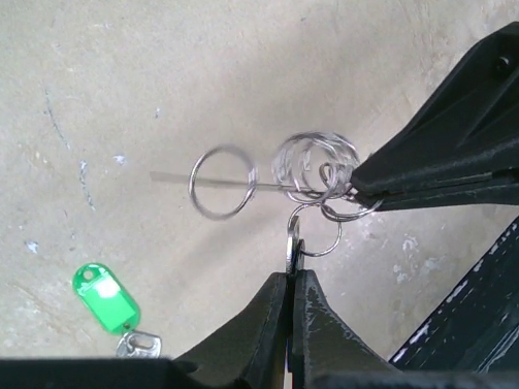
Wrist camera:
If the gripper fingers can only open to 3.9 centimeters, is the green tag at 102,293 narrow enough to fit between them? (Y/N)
Y
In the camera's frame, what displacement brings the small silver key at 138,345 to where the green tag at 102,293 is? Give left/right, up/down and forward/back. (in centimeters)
left: 1.9; up: 3.4; back: 0.8
